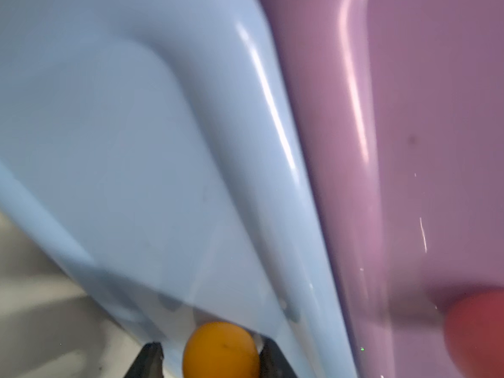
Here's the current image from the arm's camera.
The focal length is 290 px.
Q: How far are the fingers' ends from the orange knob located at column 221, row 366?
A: 0.5 inches, roughly.
